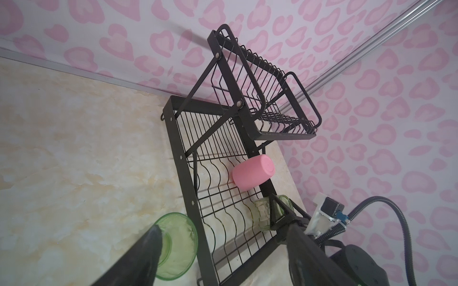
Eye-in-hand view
Determine whether the dish rack @ (185,173) is within 0.12 metres of the end-effector fingertips. Yes or no?
No.
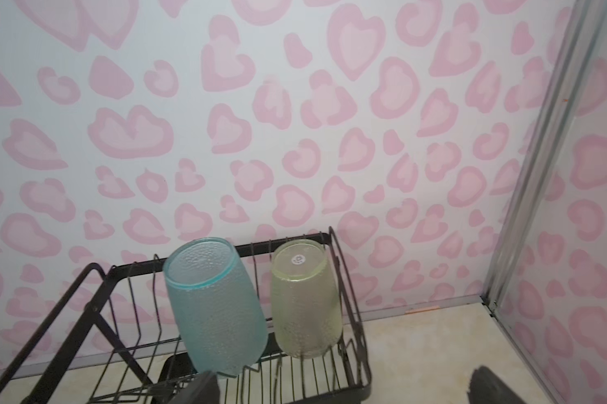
Determine whether the yellow-green cup @ (304,300) is within 0.076 metres of the end-effector fingertips. Yes or no?
No.
